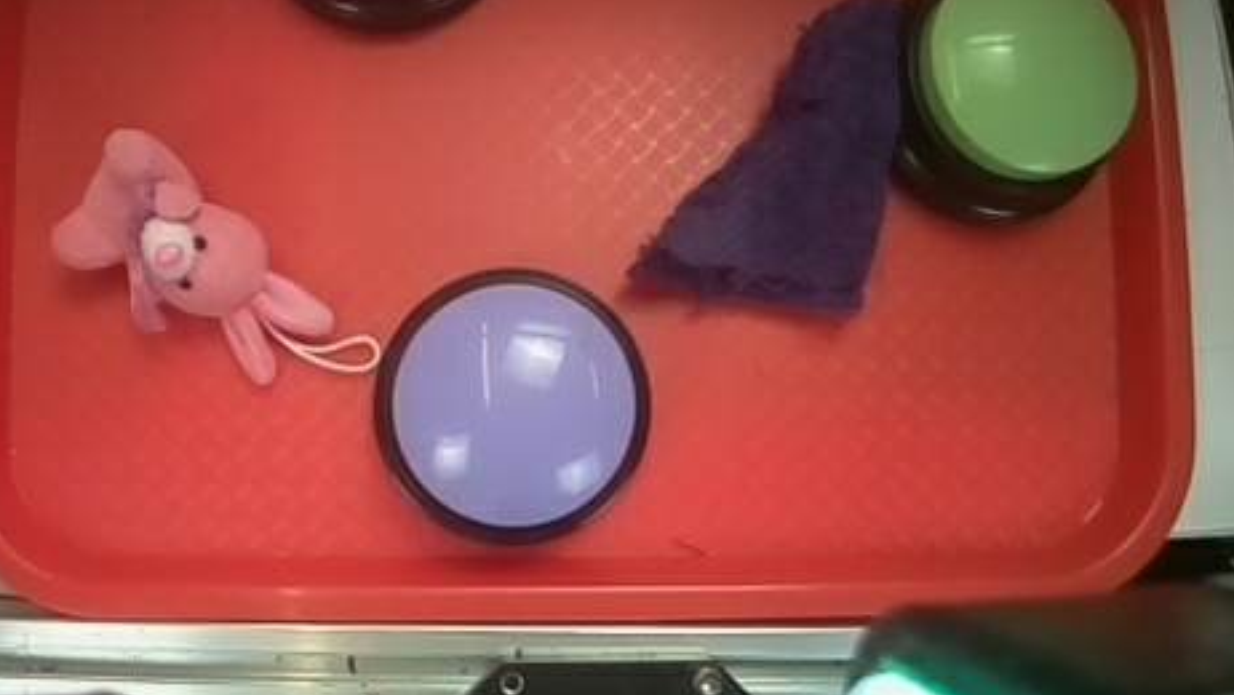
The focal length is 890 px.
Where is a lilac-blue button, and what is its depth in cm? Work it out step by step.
Location: (508, 399)
Endpoints: (375, 407), (647, 407)
Size in the image = 647 - 375 = 272 px
True size ≈ 8.0 cm
Depth = focal length × true size / size in the image = 890 × 8.0 / 272 = 26.2 cm
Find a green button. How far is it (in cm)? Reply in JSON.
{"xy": [1016, 68], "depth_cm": 26.7}
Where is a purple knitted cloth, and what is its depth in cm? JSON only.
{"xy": [789, 193], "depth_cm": 27.4}
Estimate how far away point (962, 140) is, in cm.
26.7
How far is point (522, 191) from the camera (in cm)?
28.9
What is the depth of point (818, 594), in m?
0.280
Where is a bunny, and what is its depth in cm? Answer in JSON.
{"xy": [182, 255], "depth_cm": 25.2}
